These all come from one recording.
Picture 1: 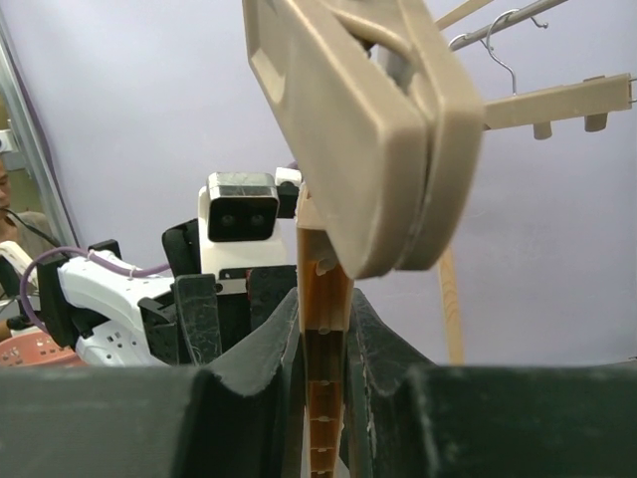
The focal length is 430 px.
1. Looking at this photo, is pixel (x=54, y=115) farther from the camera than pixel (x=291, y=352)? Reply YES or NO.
YES
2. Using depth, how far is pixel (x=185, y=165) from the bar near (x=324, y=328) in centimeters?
70.6 centimetres
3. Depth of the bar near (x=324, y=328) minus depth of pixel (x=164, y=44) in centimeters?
-60.6 centimetres
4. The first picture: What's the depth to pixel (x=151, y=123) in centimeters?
74.3 centimetres
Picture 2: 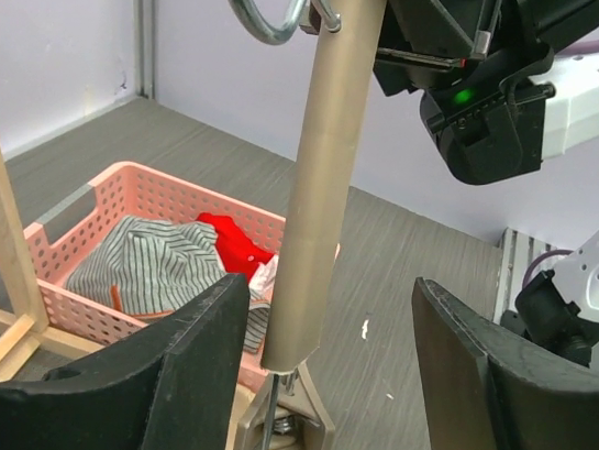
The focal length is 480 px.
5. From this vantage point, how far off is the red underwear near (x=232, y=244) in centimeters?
56.5 centimetres
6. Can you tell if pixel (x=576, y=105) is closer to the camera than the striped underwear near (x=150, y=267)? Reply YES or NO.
YES
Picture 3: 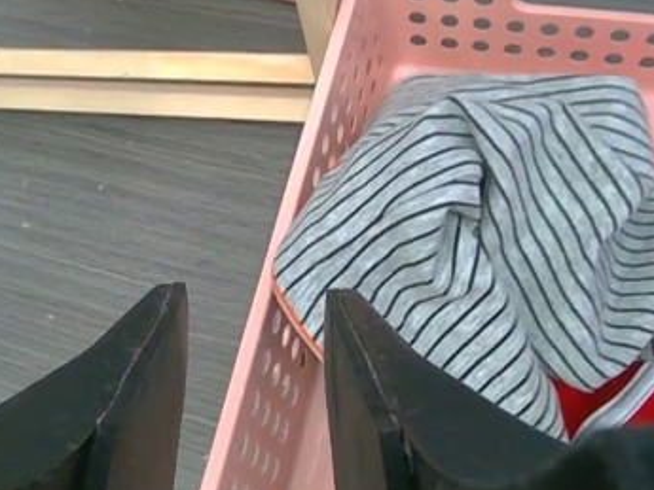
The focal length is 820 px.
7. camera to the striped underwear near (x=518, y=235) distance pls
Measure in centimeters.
26.5 centimetres
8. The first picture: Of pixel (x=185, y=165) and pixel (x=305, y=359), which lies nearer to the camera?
pixel (x=305, y=359)
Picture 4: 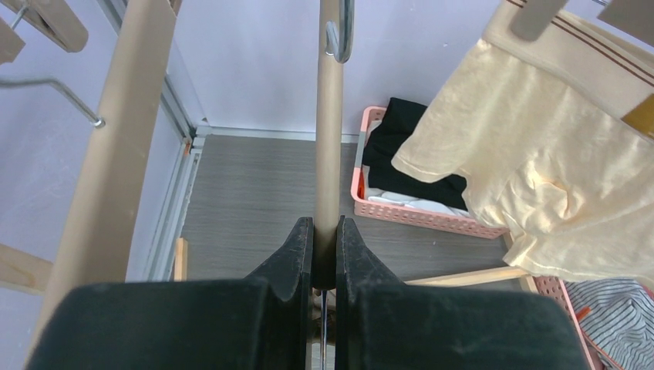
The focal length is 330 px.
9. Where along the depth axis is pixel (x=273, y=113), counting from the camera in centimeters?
68.9 centimetres
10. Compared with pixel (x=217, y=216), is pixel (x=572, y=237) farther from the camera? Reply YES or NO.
NO
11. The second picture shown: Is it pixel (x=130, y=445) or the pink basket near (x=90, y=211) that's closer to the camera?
pixel (x=130, y=445)
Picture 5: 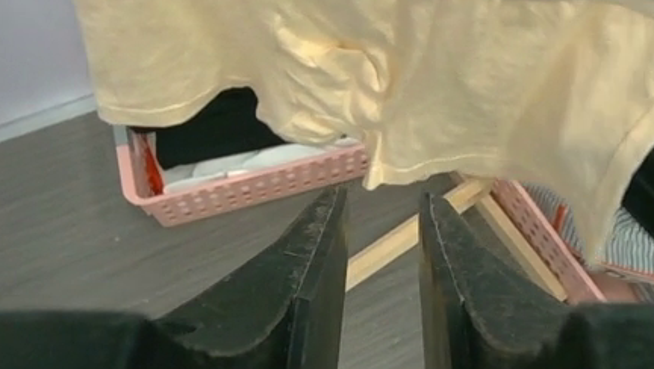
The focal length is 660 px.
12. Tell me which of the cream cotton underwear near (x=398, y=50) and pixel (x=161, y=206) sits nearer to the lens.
the cream cotton underwear near (x=398, y=50)
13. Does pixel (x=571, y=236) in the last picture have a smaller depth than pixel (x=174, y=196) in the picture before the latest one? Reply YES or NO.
YES
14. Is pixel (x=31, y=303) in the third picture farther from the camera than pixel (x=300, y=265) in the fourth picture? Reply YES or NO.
YES
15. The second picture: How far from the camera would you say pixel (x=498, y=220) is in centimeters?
79.7 centimetres
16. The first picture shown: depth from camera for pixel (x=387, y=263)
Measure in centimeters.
6.2 centimetres
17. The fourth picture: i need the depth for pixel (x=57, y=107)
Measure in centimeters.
39.0 centimetres
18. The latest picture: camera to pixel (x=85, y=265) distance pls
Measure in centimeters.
66.5 centimetres
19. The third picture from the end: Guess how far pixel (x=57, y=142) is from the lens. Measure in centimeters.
42.4 centimetres
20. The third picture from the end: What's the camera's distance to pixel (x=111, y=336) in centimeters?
11.4 centimetres
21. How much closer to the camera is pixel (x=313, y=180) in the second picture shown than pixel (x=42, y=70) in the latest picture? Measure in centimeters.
57.8 centimetres
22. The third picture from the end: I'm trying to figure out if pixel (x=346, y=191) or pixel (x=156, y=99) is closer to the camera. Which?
pixel (x=346, y=191)
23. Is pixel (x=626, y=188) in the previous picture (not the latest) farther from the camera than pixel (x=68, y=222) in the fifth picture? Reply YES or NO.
NO
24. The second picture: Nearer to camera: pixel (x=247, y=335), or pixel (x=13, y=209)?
pixel (x=13, y=209)
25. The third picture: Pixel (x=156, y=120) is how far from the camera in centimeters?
42.1 centimetres
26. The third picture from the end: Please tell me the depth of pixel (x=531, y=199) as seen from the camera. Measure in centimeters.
26.5 centimetres
